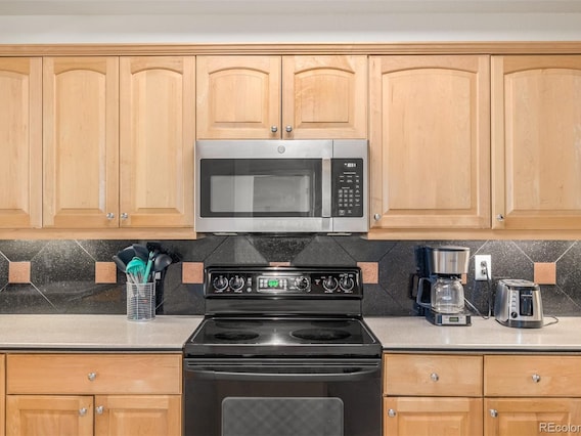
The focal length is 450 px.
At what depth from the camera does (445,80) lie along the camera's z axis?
202 centimetres

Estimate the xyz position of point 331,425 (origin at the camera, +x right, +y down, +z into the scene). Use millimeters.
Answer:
(156, 781, 1696)

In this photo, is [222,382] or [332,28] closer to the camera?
[222,382]

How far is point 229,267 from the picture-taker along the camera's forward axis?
2242mm

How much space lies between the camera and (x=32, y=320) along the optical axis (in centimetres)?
215

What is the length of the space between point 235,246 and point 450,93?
4.12 ft

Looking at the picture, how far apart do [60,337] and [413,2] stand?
2.12m

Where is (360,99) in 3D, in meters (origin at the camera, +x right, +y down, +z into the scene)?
(0.31, -0.53, 2.01)

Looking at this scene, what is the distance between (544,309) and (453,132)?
1.07m

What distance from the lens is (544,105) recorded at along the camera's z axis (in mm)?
2008

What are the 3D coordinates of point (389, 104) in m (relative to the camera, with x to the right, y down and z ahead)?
(0.44, -0.50, 2.01)

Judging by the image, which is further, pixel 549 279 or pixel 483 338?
pixel 549 279

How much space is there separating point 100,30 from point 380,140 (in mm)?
1426

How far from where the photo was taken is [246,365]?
67.2 inches

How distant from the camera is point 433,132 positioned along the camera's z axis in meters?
2.00

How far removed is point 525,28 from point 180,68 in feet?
5.32

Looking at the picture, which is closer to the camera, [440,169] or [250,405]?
[250,405]

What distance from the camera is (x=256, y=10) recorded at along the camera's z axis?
2125 millimetres

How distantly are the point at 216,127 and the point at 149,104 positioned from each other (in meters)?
0.32

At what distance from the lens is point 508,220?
201cm

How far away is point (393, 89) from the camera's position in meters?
2.02
